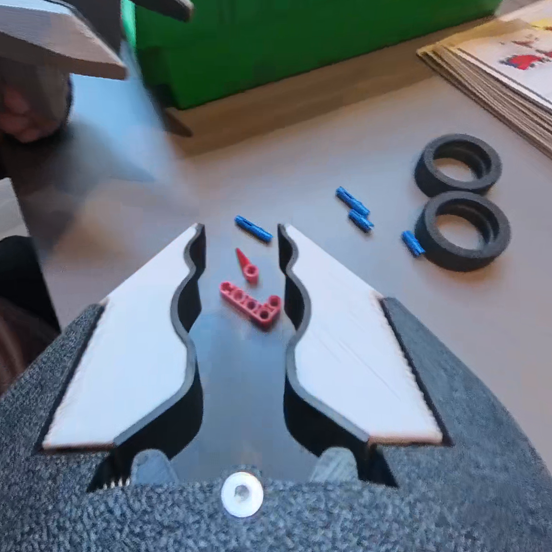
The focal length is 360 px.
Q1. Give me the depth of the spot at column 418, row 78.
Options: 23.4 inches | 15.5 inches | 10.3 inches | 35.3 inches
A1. 10.3 inches

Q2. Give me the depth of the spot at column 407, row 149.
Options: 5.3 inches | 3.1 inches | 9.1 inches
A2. 9.1 inches

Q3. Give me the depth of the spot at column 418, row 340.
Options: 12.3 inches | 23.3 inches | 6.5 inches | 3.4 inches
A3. 3.4 inches

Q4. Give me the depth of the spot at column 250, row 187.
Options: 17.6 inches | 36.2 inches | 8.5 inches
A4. 8.5 inches

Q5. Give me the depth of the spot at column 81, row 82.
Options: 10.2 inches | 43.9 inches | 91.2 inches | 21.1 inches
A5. 10.2 inches

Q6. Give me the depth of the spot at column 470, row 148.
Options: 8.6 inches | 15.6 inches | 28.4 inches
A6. 8.6 inches

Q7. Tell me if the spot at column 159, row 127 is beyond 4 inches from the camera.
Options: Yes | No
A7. Yes

